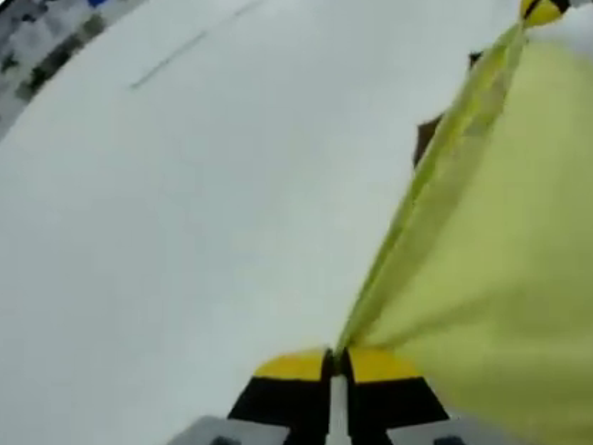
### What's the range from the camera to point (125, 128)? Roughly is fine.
0.27m

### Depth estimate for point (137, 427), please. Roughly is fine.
0.13m

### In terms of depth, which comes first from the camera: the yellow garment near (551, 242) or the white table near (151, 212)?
the yellow garment

